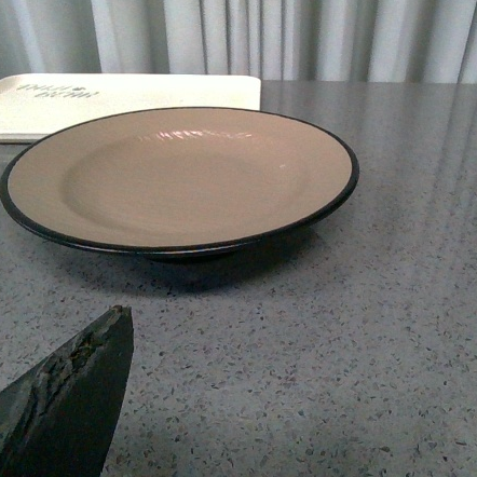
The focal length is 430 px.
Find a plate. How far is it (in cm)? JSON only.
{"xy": [165, 182], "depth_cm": 31.4}
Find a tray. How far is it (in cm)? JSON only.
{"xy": [26, 107], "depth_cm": 54.5}
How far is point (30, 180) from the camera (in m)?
0.257
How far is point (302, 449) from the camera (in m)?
0.160
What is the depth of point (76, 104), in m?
0.562
